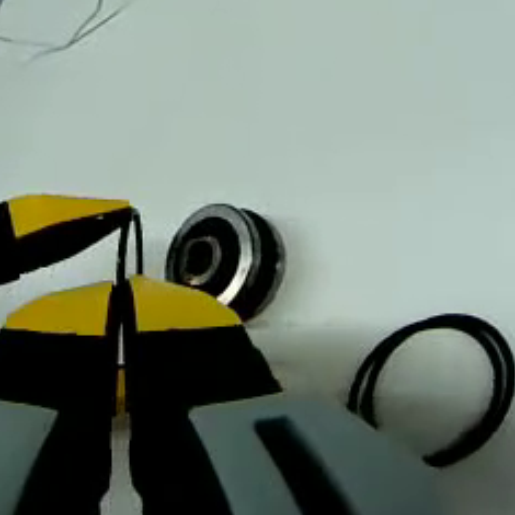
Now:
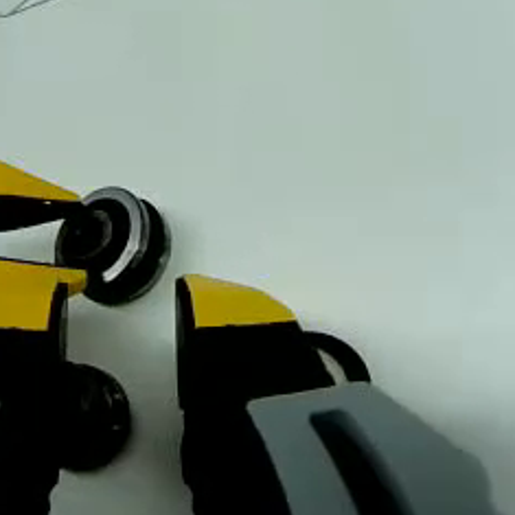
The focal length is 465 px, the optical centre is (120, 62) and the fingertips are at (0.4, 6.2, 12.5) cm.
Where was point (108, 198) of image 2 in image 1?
[210, 217]
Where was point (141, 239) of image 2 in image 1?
[253, 253]
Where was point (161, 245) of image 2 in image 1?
[274, 253]
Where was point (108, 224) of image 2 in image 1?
[216, 245]
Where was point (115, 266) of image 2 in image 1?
[231, 286]
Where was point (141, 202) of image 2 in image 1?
[244, 213]
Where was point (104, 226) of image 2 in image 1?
[212, 248]
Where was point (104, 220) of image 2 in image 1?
[211, 242]
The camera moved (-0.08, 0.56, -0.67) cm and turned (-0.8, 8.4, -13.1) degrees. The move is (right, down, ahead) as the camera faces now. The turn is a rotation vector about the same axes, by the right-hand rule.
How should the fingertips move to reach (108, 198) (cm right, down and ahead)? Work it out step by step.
Same point in image 1: (210, 217)
Lens distortion: too large to triangulate
Depth: about 16.8 cm
Right of the camera: about -0.4 cm
Down from the camera: about 5.1 cm
From the fingertips = (right, down, depth) - fingertips = (-0.4, 5.1, 16.8) - (0.4, 6.2, 12.5) = (-0.8, -1.1, 4.3) cm
Between the fingers? no
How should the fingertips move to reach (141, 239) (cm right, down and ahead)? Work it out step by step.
Same point in image 1: (253, 253)
Lens distortion: too large to triangulate
Depth: about 15.0 cm
Right of the camera: about 0.7 cm
Down from the camera: about 6.0 cm
From the fingertips = (right, down, depth) - fingertips = (0.7, 6.0, 15.0) - (0.4, 6.2, 12.5) = (0.3, -0.2, 2.5) cm
Between the fingers? no
